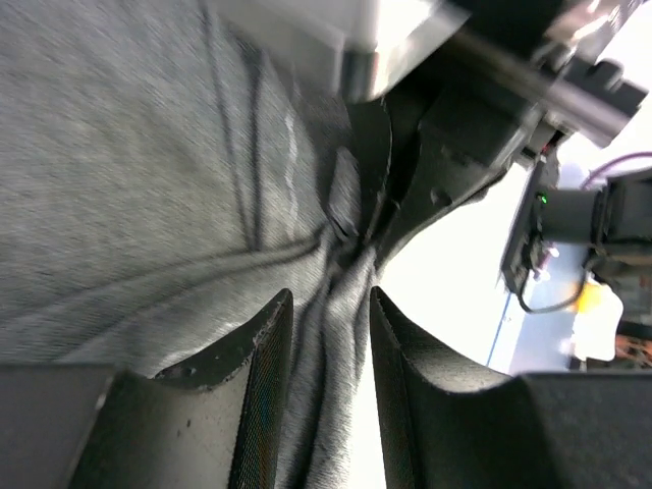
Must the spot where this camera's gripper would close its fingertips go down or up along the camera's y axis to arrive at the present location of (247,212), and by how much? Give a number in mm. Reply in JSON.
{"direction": "up", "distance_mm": 32}

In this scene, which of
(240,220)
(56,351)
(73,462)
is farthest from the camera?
(240,220)

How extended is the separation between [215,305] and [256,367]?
7.2 centimetres

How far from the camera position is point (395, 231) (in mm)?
188

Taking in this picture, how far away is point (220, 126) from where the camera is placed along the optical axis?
0.467 feet

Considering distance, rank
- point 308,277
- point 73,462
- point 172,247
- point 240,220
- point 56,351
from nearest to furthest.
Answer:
1. point 73,462
2. point 56,351
3. point 172,247
4. point 240,220
5. point 308,277

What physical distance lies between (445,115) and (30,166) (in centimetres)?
12.8

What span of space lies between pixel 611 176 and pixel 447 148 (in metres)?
0.349

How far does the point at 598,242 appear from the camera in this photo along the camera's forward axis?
1.314 feet

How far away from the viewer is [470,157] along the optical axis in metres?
0.142

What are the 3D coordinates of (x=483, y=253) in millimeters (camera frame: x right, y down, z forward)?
(140, 6, 367)

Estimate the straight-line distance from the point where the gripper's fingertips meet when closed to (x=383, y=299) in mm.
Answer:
25

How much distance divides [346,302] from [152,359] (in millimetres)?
87

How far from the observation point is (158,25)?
0.389 ft

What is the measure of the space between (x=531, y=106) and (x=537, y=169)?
37.2cm

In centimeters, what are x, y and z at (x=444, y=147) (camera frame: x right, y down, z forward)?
(4.2, -3.6, 14.7)

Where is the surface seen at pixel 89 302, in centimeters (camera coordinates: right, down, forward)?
(-7.1, 1.6, 11.6)

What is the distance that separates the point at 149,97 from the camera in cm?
12.0

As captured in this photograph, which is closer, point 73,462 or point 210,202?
point 73,462

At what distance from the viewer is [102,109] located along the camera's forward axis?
0.112 metres

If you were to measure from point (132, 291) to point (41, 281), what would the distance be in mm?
25

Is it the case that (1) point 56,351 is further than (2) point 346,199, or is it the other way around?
(2) point 346,199

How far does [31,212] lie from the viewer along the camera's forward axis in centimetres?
10.3

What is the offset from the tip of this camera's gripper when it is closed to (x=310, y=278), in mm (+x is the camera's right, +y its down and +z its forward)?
(-8, -4, 32)

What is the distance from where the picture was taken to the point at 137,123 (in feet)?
0.392

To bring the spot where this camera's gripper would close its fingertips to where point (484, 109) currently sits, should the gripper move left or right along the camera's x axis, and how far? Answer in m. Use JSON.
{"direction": "right", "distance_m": 0.054}

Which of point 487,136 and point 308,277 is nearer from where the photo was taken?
point 487,136
